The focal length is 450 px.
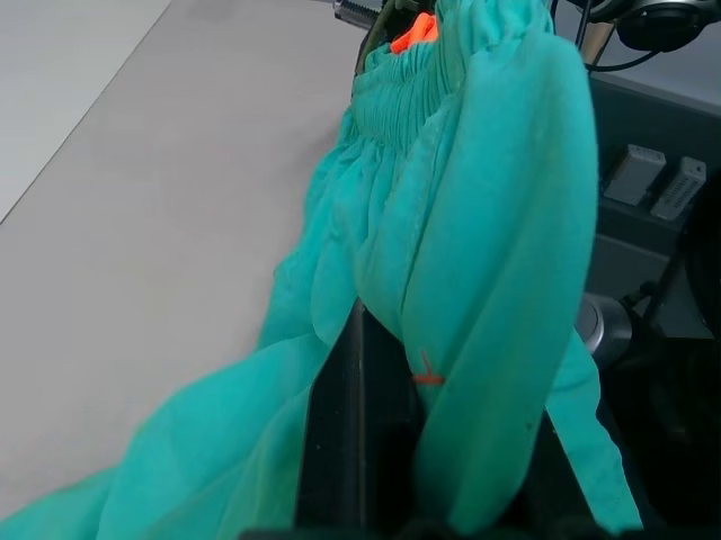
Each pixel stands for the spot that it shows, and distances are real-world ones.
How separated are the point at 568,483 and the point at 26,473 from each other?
0.773 feet

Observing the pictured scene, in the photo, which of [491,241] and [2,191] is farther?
[2,191]

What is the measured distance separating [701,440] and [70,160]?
0.53 meters

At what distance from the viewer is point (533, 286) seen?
0.208ft

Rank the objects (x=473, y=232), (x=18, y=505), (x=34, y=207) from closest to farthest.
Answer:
(x=473, y=232)
(x=18, y=505)
(x=34, y=207)

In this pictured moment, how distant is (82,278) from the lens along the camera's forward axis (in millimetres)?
275

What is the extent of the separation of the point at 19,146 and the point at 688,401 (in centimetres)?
57.5

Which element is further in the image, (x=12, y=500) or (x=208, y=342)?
(x=208, y=342)

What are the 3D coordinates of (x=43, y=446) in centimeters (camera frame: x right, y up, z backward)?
(-15.1, -8.4, -20.8)

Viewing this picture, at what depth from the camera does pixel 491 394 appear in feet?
0.21

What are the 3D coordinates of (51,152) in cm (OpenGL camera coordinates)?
(-25.0, 9.8, -35.3)

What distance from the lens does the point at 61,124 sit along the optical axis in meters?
0.38

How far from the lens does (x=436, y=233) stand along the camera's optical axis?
6.3cm

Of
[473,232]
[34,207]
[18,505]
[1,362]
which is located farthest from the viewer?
[34,207]

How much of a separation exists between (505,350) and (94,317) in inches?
10.35

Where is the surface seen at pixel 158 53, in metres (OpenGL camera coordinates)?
(-0.223, 0.245, -0.485)

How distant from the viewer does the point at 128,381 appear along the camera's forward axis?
0.768 ft

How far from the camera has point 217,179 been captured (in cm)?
35.3

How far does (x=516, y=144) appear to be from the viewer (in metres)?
0.06

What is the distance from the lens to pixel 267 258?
0.30m

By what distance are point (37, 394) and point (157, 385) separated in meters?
0.06

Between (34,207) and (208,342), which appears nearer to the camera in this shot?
(208,342)
